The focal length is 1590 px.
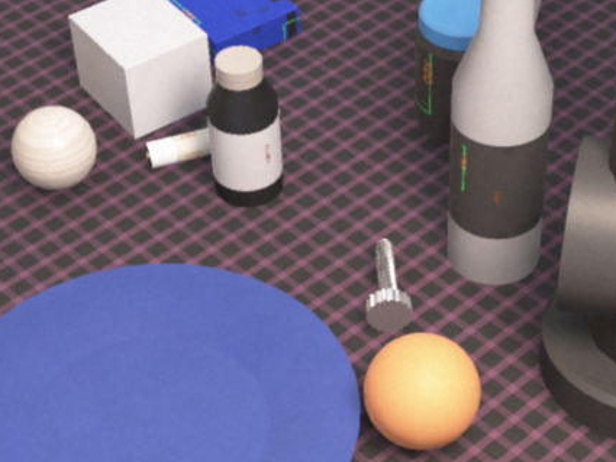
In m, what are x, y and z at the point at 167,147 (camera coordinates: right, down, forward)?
(-0.097, -0.058, 1.104)

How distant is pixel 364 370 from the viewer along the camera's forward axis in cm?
96.7

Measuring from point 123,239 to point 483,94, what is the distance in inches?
10.91

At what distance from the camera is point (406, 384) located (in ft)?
2.877

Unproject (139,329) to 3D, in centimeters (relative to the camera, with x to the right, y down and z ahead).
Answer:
(-10.4, 6.1, 99.1)

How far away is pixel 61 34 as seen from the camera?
1.236 meters

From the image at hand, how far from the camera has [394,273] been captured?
1.005 m

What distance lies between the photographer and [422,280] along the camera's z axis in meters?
1.022

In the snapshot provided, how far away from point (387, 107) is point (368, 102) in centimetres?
1.5

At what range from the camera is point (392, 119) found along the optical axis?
1.144m

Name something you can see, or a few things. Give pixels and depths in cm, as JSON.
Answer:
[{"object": "box", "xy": [141, 60], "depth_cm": 110.2}, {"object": "bottle", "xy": [244, 131], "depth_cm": 103.5}]

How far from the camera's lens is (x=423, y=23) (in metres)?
1.067

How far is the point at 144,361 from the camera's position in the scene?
97.4cm
